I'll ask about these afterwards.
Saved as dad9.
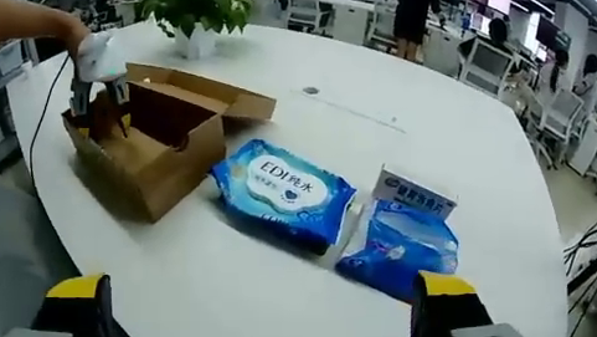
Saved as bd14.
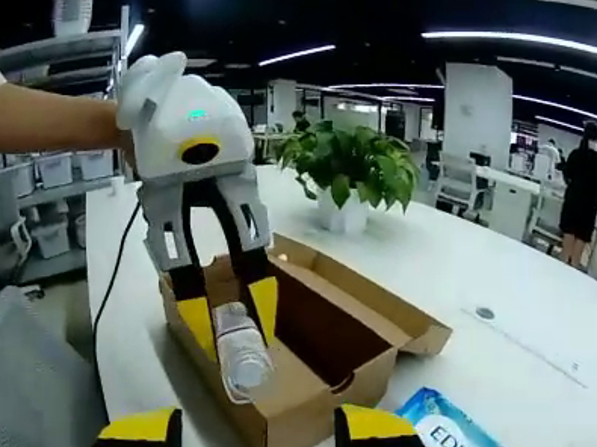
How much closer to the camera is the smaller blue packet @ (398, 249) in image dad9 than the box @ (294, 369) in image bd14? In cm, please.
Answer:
14.8 centimeters.
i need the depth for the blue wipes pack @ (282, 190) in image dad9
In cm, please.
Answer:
About 32.3 centimeters.
